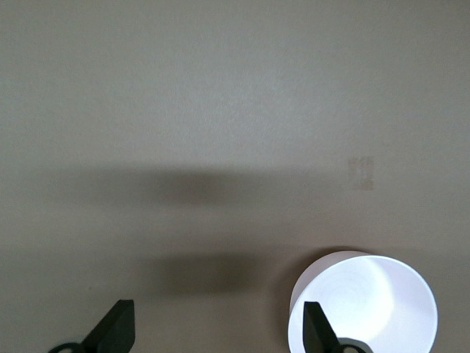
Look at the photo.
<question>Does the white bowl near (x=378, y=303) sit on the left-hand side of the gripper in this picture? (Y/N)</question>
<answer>N</answer>
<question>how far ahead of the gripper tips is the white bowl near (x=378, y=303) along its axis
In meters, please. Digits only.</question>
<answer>0.117</answer>
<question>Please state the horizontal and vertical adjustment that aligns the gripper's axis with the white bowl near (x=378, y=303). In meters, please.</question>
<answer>0.137 to the right / 0.050 down</answer>
